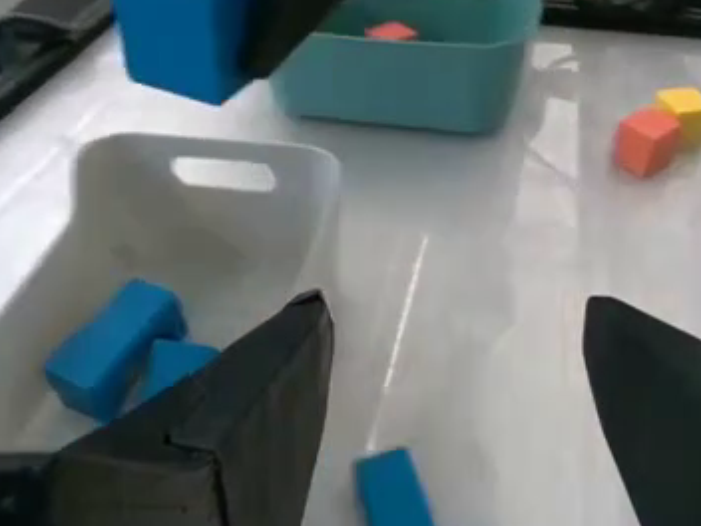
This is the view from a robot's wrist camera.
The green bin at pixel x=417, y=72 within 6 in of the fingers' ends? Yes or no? no
